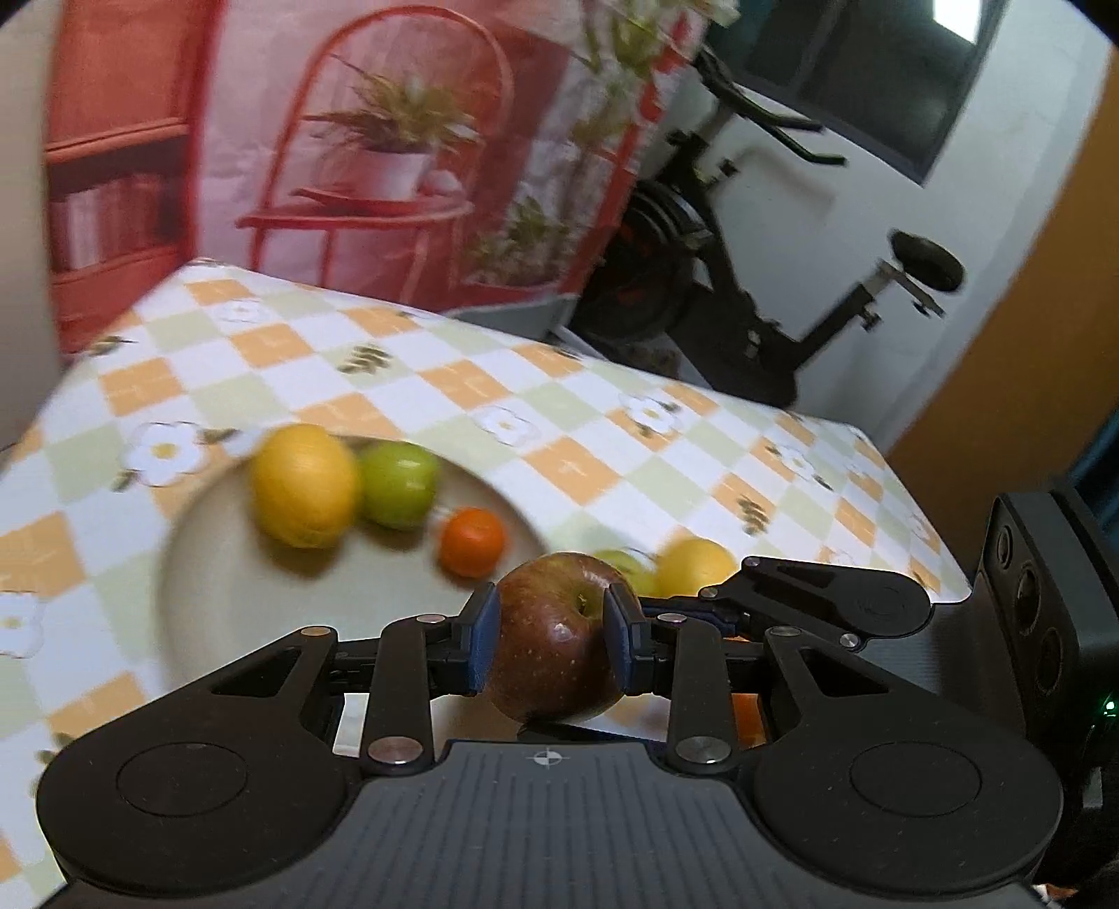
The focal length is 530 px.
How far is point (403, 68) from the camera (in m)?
0.57
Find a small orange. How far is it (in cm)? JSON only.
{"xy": [472, 544], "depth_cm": 25.7}
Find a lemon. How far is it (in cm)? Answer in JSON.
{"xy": [305, 471], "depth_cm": 21.8}
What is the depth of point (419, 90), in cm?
62.3
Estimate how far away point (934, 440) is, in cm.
78.1
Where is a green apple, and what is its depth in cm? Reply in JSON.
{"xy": [398, 471], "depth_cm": 25.4}
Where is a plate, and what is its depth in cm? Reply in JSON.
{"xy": [235, 588], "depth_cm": 20.8}
